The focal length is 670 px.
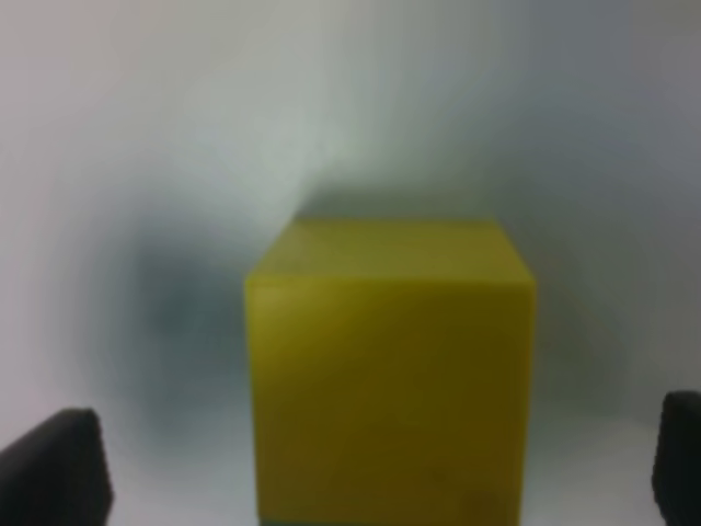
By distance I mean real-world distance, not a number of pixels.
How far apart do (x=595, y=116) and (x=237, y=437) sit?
3.92 inches

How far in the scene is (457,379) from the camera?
0.334ft

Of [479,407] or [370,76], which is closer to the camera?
[479,407]

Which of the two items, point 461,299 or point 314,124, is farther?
point 314,124

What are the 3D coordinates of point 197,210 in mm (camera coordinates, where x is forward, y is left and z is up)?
(138, 32, 11)

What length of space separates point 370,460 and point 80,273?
7.8cm

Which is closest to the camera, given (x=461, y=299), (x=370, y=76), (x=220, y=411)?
(x=461, y=299)

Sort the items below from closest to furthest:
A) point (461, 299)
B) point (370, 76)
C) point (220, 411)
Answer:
point (461, 299)
point (370, 76)
point (220, 411)

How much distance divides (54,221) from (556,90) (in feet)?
0.340

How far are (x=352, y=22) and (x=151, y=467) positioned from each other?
10.5 centimetres

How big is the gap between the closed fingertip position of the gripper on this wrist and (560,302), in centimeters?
4.5

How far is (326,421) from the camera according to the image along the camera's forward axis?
0.342 ft

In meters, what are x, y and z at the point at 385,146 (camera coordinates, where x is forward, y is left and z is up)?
(0.127, -0.006, 0.022)

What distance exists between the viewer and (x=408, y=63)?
12.2 centimetres

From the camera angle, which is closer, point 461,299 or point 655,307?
point 461,299

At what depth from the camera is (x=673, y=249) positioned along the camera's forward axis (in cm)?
12.7

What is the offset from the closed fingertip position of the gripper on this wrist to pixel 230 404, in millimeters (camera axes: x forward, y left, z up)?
(27, 29, -1)

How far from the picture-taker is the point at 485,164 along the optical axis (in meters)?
0.125

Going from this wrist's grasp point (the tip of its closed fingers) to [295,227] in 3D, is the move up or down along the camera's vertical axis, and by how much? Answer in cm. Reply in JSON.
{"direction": "up", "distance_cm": 3.7}

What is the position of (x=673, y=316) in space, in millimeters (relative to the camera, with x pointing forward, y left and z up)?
(130, -62, -10)

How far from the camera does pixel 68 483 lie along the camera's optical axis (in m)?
0.105

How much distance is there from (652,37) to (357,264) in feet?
0.216

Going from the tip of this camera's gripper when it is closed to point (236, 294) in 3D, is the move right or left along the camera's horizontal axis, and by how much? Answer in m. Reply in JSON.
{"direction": "left", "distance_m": 0.027}

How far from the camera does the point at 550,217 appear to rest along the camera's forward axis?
0.126 meters

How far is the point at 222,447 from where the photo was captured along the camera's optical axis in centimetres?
15.1

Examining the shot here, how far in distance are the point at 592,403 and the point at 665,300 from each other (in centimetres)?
2.5

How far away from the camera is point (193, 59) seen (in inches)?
5.12
